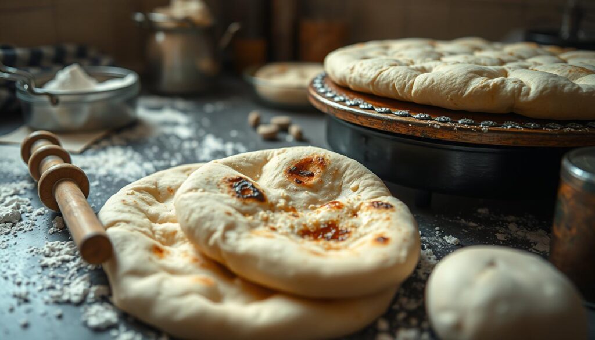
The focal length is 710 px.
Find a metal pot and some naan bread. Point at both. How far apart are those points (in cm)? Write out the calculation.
Metal pot: at (181, 53), depth ≈ 104.0 cm
Naan bread: at (300, 222), depth ≈ 55.3 cm
Difference across the image ≈ 27.1 cm
Depth difference = 104.0 − 55.3 = 48.7 cm
Distance = √(difference across the image² + depth difference²) = √(27.1² + 48.7²) = 55.7 cm
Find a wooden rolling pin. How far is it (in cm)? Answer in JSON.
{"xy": [66, 193], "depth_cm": 60.1}
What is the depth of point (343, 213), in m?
0.56
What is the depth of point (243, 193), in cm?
56.5
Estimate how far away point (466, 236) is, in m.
0.62
